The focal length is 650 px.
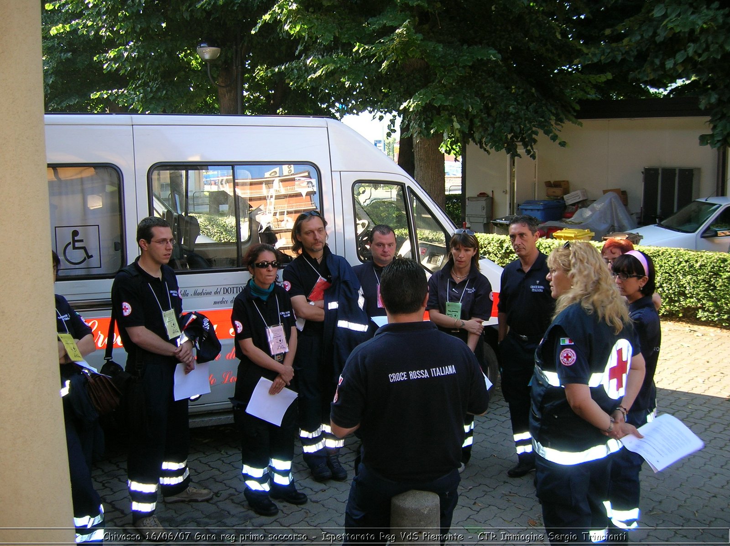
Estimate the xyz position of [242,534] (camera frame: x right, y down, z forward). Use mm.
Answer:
(-810, 1735, 4328)

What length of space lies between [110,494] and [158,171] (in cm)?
250

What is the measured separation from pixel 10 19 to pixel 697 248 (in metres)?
12.6

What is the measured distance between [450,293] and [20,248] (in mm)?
3451

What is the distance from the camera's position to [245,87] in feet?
55.4

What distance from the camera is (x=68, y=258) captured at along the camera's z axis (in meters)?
5.02

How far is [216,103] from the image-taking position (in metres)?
19.5

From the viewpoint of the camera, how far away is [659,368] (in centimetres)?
820

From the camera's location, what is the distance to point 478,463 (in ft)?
17.9

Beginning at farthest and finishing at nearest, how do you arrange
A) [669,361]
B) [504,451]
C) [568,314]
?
[669,361] > [504,451] > [568,314]

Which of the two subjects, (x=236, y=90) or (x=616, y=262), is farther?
(x=236, y=90)

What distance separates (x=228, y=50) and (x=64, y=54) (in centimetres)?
464

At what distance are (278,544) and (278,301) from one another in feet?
5.28

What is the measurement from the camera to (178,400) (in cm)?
439

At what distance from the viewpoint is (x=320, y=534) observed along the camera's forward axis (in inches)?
170

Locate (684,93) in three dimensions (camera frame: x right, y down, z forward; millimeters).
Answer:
(7598, -4263, 15500)

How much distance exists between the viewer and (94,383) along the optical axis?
3.80 metres

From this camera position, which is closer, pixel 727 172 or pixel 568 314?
pixel 568 314

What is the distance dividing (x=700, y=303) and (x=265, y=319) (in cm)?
795

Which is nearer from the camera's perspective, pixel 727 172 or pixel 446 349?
pixel 446 349

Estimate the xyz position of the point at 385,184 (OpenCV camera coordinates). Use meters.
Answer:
(0.19, -0.82, 5.97)

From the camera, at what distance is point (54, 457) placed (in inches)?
102

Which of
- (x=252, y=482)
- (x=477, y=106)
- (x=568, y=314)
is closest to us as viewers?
(x=568, y=314)
